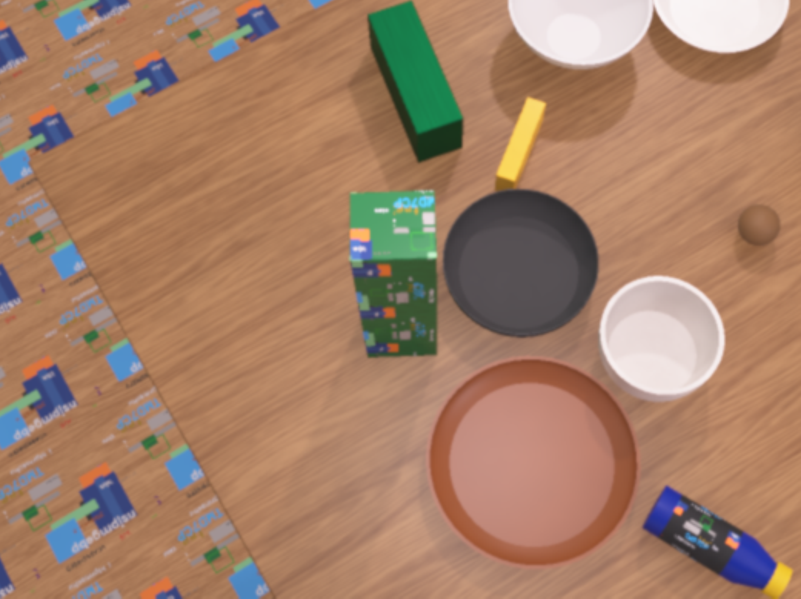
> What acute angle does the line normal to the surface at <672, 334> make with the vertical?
Approx. 0°.
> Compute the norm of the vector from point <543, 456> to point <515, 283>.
Approx. 6.6 in.
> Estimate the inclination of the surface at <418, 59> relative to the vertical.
Approx. 90°.
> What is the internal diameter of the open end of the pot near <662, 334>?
Approx. 4.0 in.
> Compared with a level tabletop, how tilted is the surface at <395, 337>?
Approx. 90°.
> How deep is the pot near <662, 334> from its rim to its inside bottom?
Approx. 2.2 in.
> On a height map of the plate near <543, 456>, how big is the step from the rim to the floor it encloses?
Approx. 0.6 in.
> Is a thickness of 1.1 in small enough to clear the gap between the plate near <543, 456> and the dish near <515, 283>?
No.
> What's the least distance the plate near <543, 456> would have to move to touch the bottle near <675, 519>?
Approx. 0.6 in.
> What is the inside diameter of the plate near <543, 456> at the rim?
Approx. 7.2 in.
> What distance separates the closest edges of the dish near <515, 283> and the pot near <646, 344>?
Approx. 0.8 in.
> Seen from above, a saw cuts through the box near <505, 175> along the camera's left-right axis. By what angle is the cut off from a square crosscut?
Approx. 26°.
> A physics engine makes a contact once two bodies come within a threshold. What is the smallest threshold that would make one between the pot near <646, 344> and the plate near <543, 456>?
Approx. 0.3 in.
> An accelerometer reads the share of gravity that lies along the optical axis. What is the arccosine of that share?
Approx. 19°.
